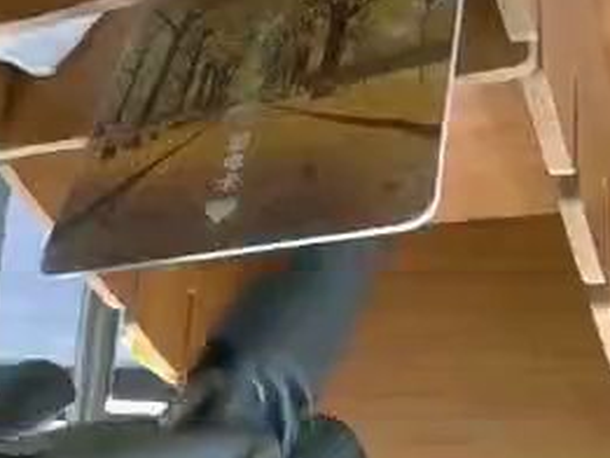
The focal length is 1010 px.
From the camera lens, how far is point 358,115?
120 millimetres

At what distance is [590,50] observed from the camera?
17.5 centimetres

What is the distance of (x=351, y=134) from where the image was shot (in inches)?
4.67

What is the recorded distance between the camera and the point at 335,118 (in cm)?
12.1

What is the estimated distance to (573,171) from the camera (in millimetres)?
155

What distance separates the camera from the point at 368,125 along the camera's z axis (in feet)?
0.388

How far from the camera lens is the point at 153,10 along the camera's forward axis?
155mm

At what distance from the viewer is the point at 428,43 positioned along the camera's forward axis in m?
0.122

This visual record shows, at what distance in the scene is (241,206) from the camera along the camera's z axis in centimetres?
12.0

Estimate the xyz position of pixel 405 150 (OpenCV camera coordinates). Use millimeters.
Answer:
(10, -9, 113)
